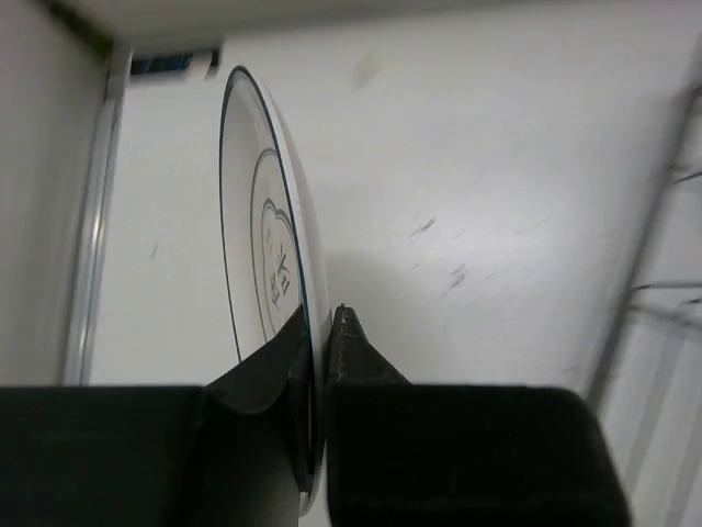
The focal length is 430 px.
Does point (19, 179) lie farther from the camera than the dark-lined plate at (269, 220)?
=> Yes
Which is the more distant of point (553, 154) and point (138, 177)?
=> point (138, 177)
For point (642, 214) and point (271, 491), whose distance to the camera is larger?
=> point (642, 214)
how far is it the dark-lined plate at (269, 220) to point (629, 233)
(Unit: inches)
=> 11.0
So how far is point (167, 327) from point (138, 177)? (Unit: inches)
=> 6.2
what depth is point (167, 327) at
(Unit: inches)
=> 15.9
